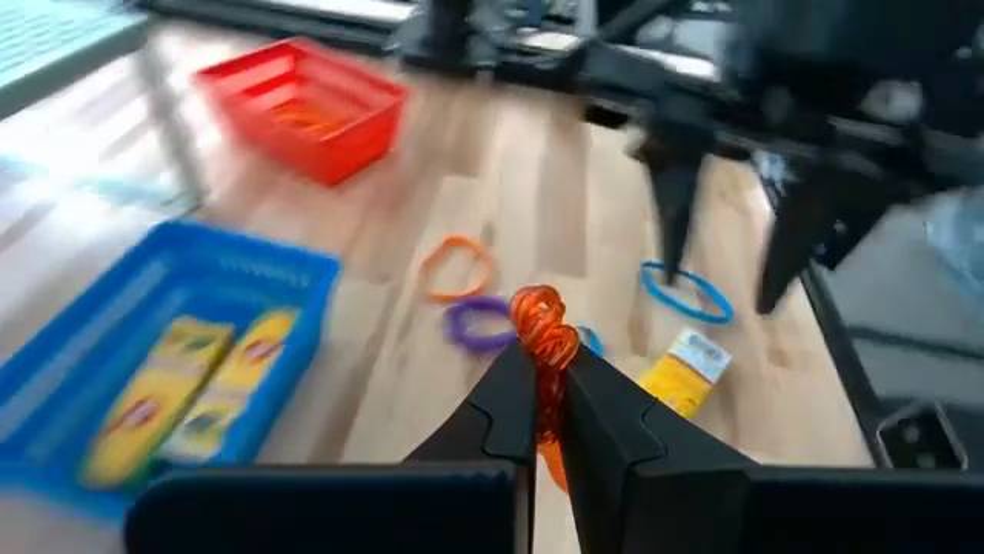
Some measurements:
The horizontal direction the orange coil at 548,337 must move in the image to reach the red basket at 305,105 is left.
Pushing the yellow box at 681,377 to the orange coil at 548,337 moves it, in depth from the camera, closer
the red basket at 305,105 is the destination; in depth from the camera, the yellow box at 681,377 goes farther
The horizontal direction the yellow box at 681,377 must move in the image to reach the red basket at 305,105 is left.
In image terms, the vertical direction the red basket at 305,105 must move to reach the orange coil at 548,337 is down.
